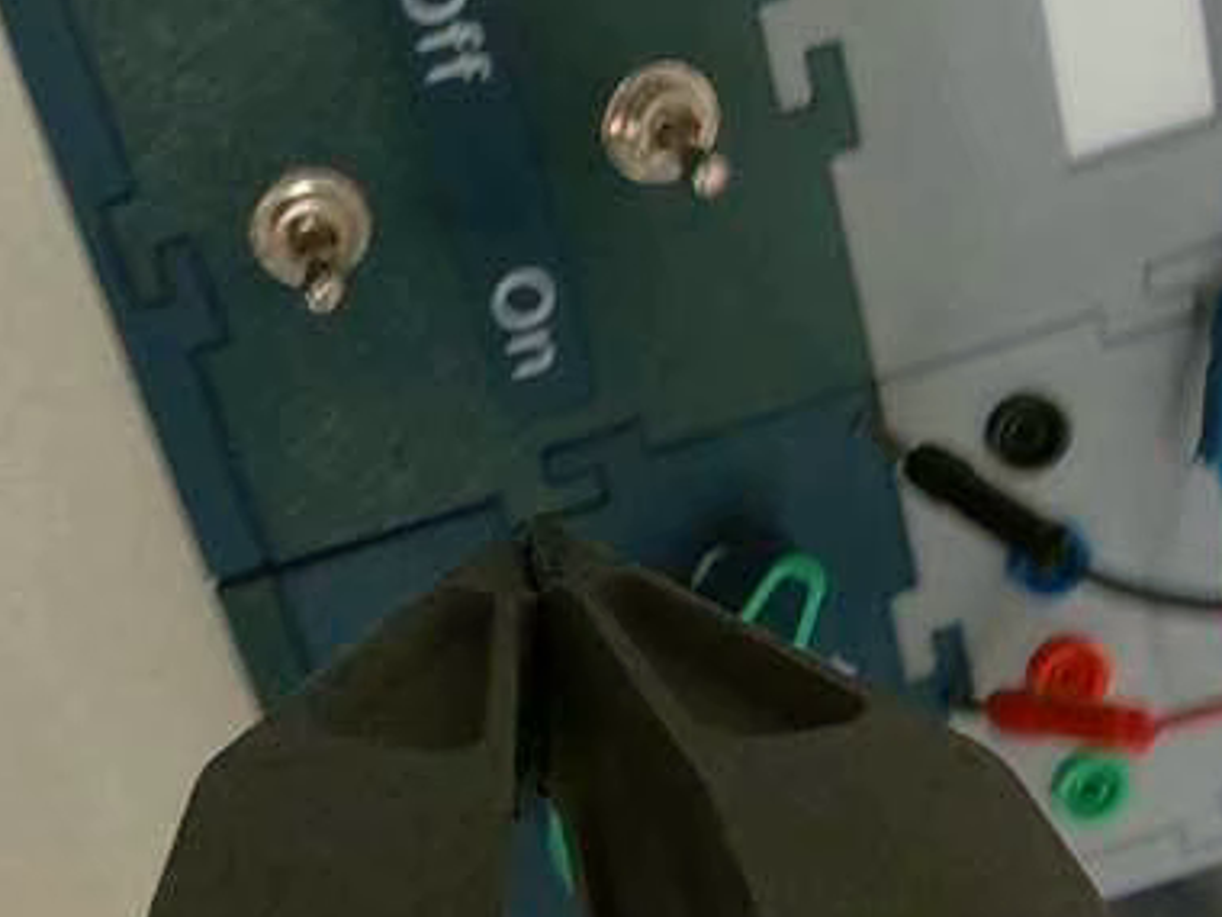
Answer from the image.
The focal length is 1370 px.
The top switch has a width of 1.7cm.
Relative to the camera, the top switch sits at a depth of 20.0cm.
